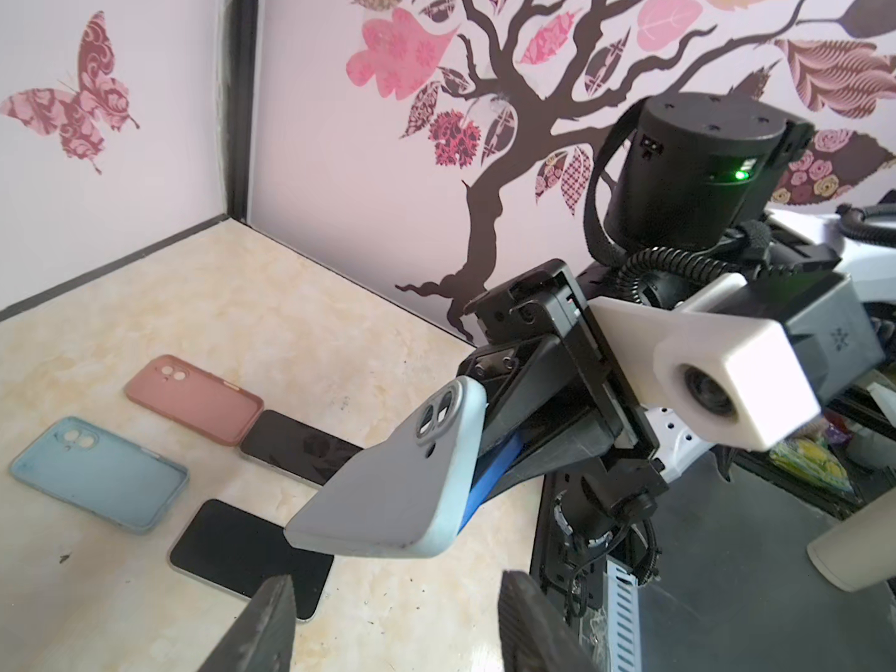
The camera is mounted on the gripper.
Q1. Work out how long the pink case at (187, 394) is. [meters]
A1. approx. 0.156 meters

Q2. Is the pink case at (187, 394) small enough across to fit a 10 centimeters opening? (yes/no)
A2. yes

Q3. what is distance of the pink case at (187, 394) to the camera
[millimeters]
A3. approx. 526 millimeters

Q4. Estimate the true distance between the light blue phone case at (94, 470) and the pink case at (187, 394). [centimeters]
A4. approx. 12.4 centimeters

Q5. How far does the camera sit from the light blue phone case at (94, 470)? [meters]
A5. approx. 0.433 meters

